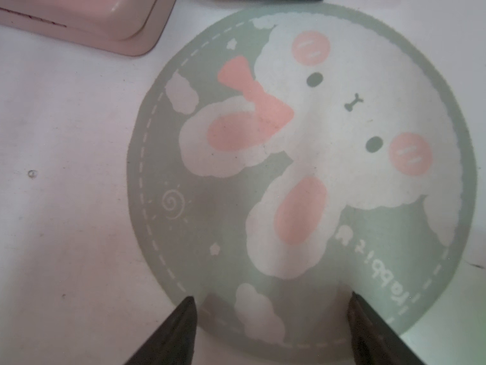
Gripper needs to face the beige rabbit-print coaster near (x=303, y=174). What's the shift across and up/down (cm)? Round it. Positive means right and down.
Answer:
(2, -5)
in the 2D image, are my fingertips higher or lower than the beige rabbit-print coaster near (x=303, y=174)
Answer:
lower
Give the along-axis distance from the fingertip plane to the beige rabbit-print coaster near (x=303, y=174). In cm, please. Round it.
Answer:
4
